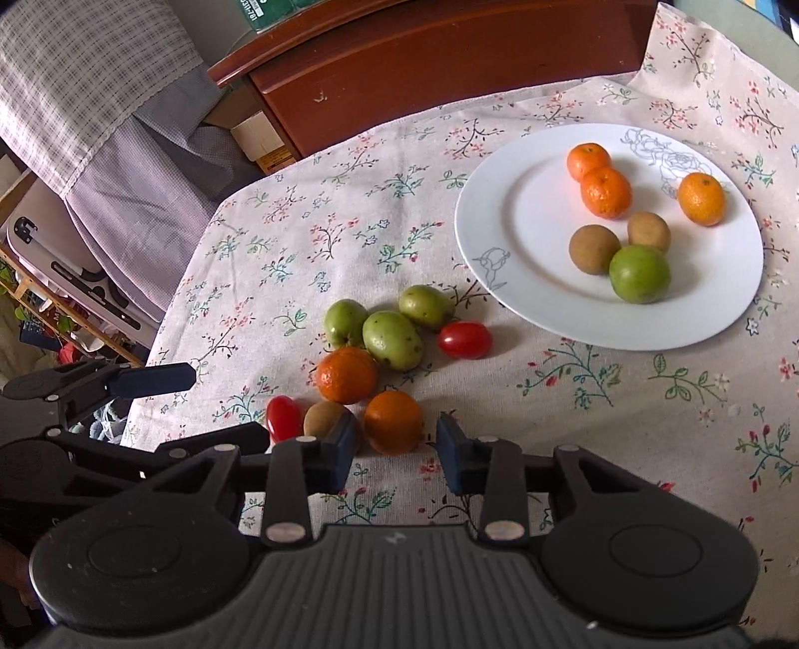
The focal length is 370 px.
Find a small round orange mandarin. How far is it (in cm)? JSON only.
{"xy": [393, 421], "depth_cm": 14.2}
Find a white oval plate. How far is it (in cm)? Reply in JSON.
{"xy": [505, 199], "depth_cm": 23.1}
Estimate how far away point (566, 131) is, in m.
0.241
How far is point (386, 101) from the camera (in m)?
0.334
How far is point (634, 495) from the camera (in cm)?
6.0
